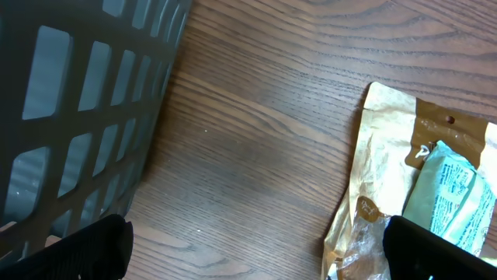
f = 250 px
For alignment with the teal packet, what lateral step should the arm take? Give it in centimetres. A rough figure will do. Answer in JSON. Count right as positive.
Answer: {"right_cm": 16}
Given the gripper's current pointing direction, how far ahead of the fingertips is the teal packet? Give it in centimetres. A rough figure will do. Answer in JSON.
Answer: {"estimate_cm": 8}
